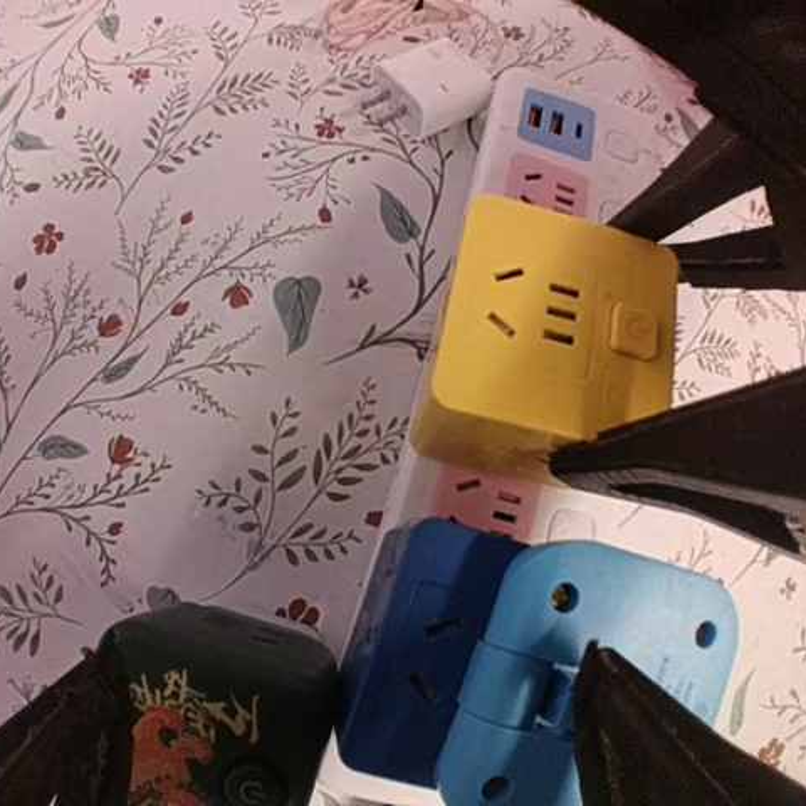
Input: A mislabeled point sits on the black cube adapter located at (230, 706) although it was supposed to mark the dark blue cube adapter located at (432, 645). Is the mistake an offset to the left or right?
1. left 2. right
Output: 1
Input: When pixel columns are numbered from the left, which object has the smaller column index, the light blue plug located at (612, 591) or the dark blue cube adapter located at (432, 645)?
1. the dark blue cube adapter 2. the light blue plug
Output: 1
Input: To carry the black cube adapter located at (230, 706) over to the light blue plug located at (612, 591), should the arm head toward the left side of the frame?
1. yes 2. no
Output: 2
